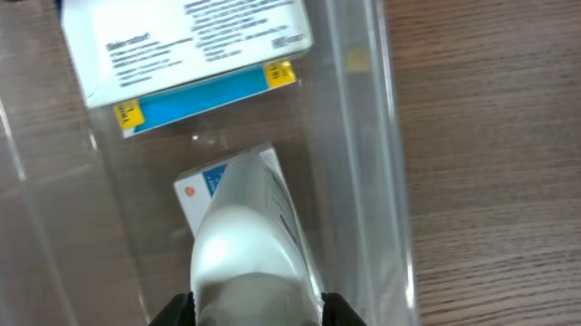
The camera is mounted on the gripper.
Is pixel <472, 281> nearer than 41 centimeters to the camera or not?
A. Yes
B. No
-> A
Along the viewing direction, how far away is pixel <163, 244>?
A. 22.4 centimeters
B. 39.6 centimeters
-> A
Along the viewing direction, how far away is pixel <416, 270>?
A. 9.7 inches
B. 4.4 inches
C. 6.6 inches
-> A
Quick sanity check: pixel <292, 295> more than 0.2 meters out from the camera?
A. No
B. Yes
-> A
